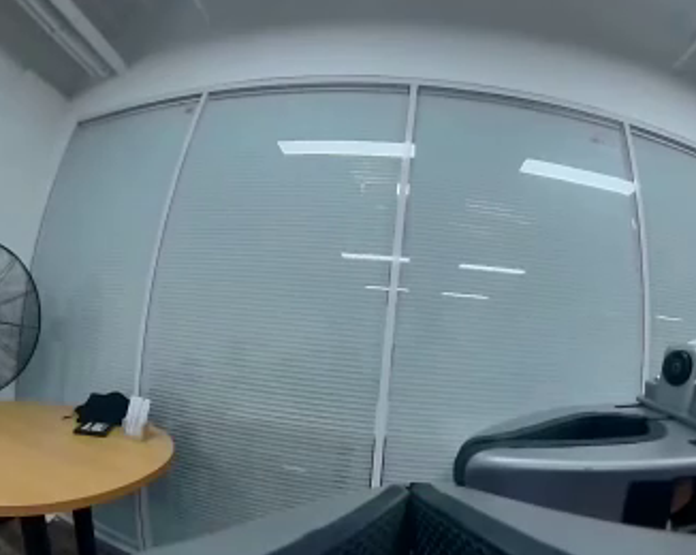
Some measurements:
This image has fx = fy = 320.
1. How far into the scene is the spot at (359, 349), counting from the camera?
About 117.1cm.
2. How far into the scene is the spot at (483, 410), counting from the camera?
About 103.9cm.
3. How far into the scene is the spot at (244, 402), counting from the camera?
About 120.1cm.
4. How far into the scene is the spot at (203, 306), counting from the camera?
About 132.5cm.
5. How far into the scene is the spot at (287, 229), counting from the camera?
About 133.8cm.
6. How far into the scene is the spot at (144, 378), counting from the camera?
About 130.5cm.
